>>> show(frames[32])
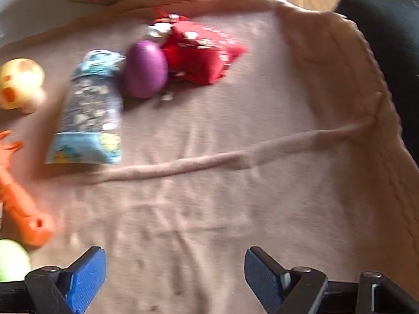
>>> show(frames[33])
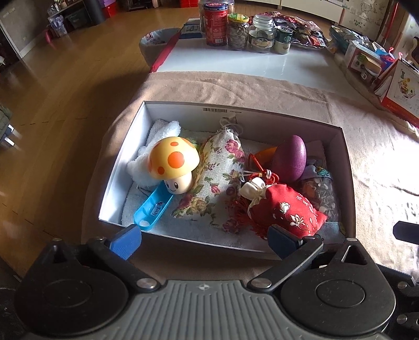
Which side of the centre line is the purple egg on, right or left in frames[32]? left
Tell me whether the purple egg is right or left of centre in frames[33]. right
